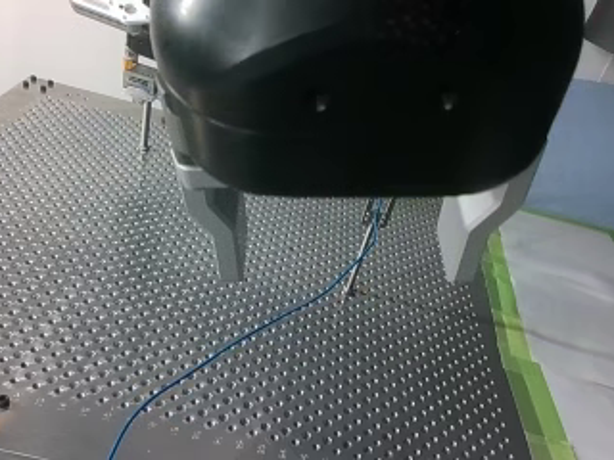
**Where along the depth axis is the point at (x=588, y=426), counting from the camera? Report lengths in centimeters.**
65.1 cm

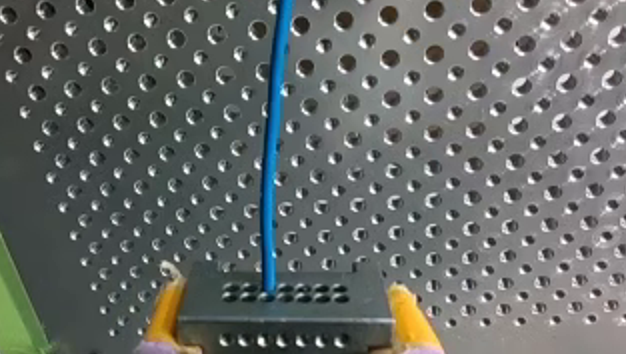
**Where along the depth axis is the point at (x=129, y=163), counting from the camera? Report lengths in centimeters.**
32.6 cm

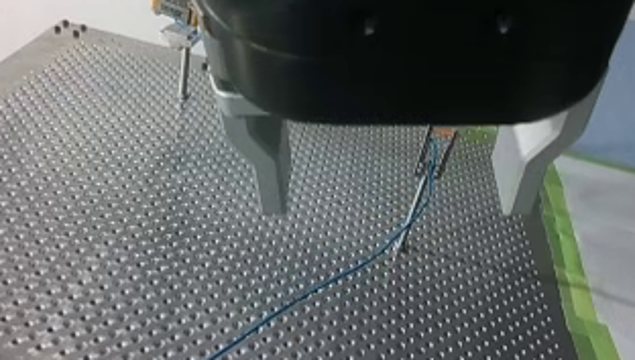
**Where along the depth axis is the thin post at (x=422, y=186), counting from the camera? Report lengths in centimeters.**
69.0 cm

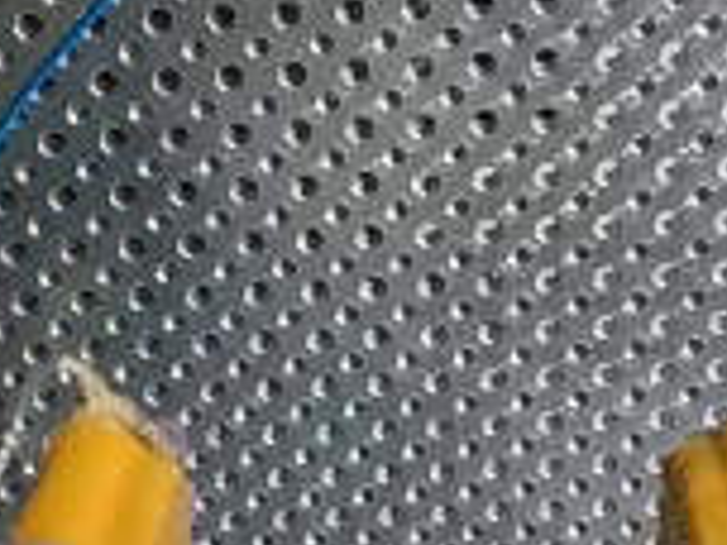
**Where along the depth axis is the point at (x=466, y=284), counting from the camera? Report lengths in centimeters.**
48.9 cm

